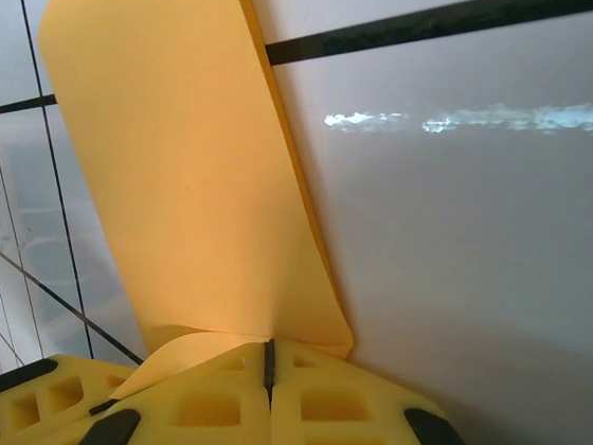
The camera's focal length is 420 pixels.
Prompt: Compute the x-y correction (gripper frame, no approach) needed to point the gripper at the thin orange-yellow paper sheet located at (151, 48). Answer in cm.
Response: left: 2.9 centimeters, up: 6.2 centimeters

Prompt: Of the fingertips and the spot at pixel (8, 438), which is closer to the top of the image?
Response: the fingertips

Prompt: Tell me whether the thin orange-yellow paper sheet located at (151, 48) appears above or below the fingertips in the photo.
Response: above

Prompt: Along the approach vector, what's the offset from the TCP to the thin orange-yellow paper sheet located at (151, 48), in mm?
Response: roughly 42 millimeters

